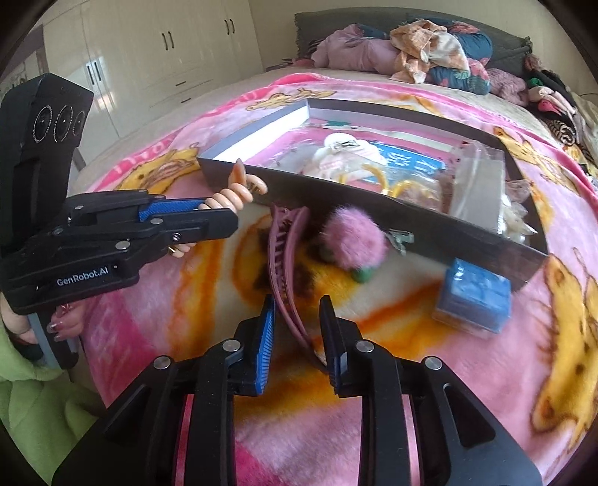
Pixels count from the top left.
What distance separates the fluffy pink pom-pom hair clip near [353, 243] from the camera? Approx. 12.0 centimeters.
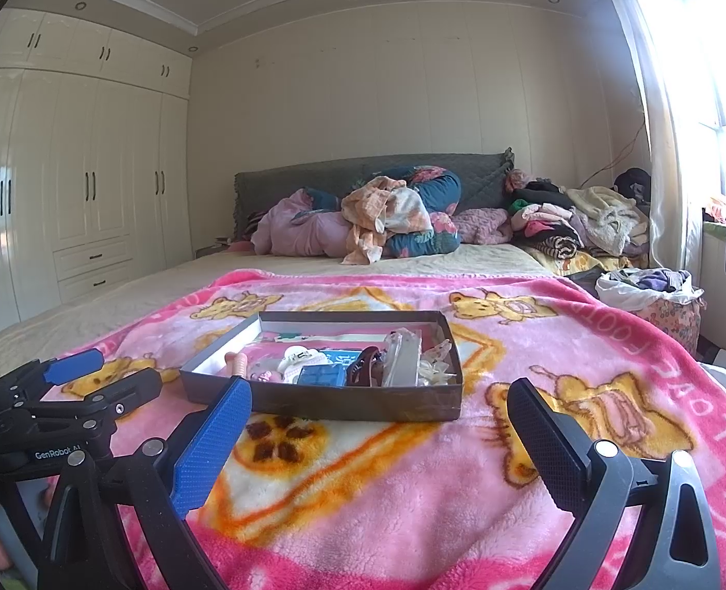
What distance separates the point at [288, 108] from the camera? Approx. 233.7 centimeters.
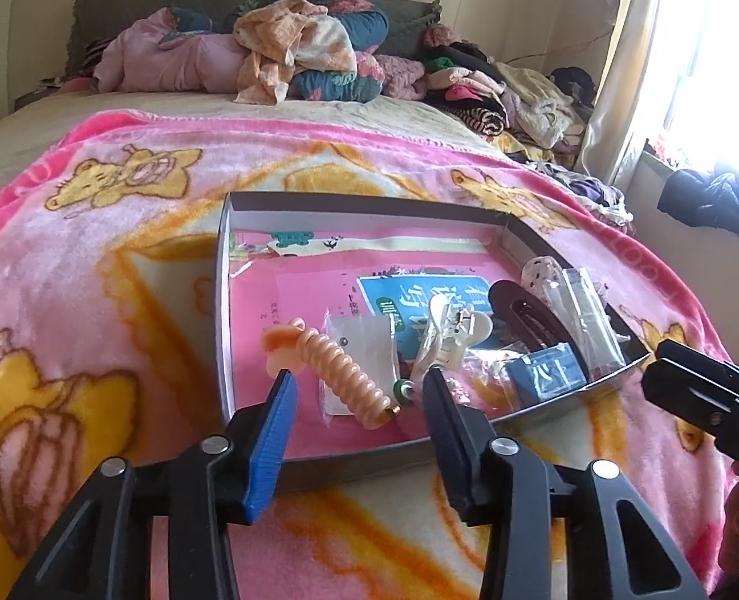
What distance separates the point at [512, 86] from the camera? Approx. 147.8 centimeters.
